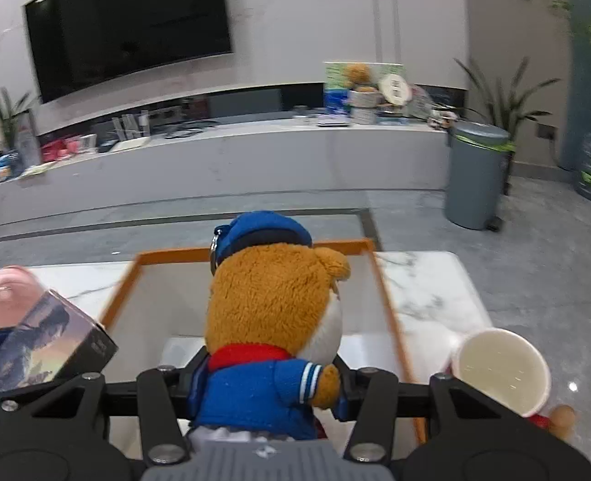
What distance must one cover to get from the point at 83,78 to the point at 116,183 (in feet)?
2.170

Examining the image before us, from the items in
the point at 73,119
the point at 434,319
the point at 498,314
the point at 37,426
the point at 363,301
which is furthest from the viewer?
the point at 73,119

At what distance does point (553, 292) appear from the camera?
950 mm

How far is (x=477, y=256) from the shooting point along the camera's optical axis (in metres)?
1.144

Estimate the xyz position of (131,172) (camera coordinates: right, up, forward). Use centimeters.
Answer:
(-84.3, 36.9, 162.9)

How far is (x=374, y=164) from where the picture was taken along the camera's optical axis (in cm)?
158.1

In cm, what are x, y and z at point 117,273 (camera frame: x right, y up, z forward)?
(-27.5, -4.7, 48.0)

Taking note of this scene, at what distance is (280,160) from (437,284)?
127.6cm

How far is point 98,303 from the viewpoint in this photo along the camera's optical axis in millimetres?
423

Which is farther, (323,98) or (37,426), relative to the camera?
(323,98)

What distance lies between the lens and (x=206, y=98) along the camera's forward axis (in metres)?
1.710

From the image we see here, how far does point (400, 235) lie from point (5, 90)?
252.3 centimetres

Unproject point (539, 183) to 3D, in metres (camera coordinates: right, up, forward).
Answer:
(1.535, 0.394, 1.736)

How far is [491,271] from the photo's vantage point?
107.1cm

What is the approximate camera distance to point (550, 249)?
3.799 ft

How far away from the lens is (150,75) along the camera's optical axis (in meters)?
1.588

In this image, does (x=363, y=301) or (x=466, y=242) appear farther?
(x=466, y=242)

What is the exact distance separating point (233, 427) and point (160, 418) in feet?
0.081

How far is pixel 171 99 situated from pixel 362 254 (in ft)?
5.725

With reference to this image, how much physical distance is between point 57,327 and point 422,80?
1.865 m

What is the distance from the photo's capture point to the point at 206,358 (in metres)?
0.114

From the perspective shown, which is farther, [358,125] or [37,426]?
[358,125]

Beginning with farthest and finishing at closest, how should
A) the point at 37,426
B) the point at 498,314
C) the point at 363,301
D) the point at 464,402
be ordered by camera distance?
the point at 498,314 → the point at 363,301 → the point at 464,402 → the point at 37,426
